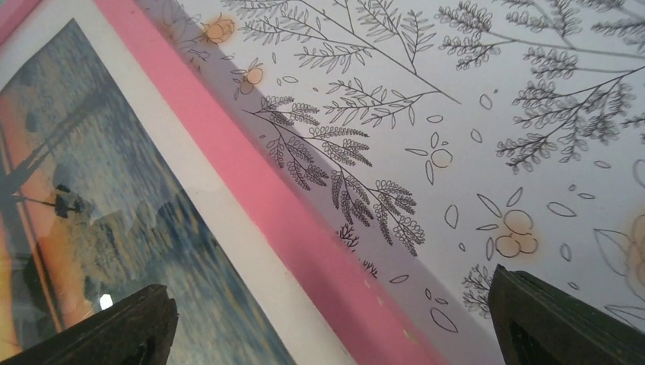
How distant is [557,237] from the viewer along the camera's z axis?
4.47 inches

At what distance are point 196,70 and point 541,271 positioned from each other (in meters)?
0.196

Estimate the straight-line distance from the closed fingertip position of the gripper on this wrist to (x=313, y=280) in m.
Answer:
0.024

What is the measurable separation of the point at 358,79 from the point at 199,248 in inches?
4.30

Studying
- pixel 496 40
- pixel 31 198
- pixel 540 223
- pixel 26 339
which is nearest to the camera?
pixel 540 223

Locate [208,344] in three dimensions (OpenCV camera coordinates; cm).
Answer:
(-5.2, 7.1, 14.5)

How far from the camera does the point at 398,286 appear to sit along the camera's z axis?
12.7cm

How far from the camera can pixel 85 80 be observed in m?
0.210

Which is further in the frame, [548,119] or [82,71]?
[82,71]

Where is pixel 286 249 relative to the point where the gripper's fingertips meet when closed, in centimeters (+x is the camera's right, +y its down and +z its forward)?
(-1.6, -1.0, 3.0)

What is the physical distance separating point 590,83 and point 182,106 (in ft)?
0.587

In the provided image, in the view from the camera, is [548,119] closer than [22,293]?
Yes

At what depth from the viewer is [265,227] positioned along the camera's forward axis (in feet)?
0.427

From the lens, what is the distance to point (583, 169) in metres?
0.116

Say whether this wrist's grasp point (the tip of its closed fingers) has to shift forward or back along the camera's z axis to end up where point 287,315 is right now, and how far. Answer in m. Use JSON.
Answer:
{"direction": "forward", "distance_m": 0.030}

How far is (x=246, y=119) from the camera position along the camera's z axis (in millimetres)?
170

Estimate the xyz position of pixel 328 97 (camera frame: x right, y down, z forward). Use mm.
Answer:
(2, -42, 157)

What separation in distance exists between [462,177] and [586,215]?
0.139 feet

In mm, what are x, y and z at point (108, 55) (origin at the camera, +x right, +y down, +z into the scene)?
(-139, -84, 208)

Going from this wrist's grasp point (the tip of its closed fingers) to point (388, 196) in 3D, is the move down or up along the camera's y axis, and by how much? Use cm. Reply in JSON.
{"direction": "up", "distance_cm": 2.9}

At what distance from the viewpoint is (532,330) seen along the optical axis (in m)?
0.077

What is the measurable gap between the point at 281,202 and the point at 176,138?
0.273 feet

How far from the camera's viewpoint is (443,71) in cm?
14.2

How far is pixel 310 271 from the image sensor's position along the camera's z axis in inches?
4.72

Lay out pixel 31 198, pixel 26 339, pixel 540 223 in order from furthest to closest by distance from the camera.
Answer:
pixel 31 198 > pixel 26 339 > pixel 540 223

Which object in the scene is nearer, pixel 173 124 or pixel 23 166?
pixel 173 124

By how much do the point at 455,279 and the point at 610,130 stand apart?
0.077 m
